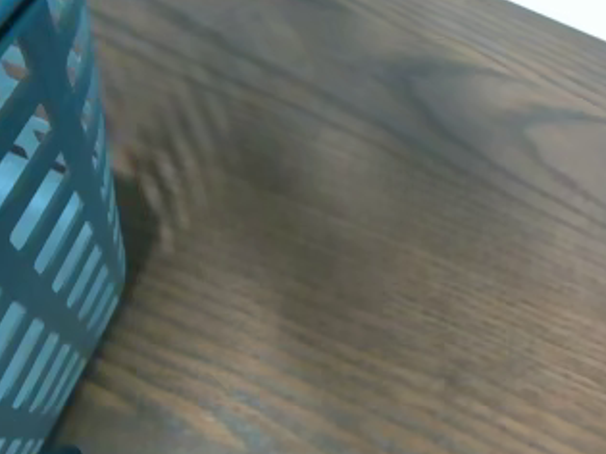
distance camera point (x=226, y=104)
0.407 m
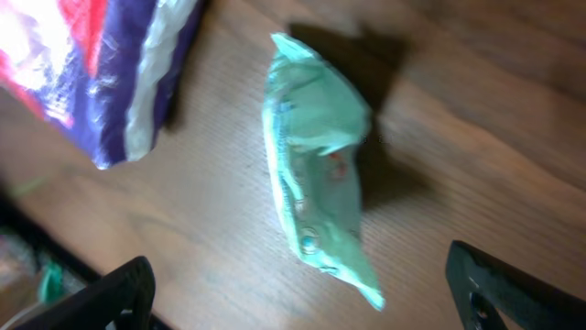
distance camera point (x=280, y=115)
0.119 m
